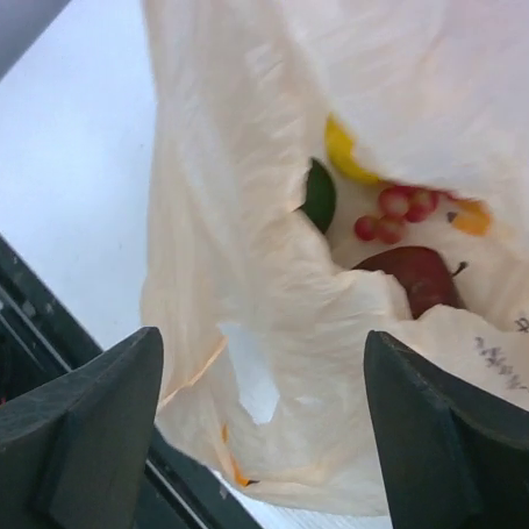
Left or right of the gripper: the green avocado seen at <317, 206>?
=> That's right.
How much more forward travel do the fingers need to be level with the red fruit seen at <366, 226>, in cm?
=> 18.0 centimeters.
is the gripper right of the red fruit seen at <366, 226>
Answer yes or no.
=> No
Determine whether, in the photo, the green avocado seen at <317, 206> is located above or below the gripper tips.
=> In the photo, the green avocado seen at <317, 206> is above the gripper tips.
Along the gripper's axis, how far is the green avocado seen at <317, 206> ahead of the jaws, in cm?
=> The green avocado seen at <317, 206>: 19.3 centimeters.
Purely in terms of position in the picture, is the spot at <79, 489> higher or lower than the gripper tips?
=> In the picture, the spot at <79, 489> appears lower than the gripper tips.
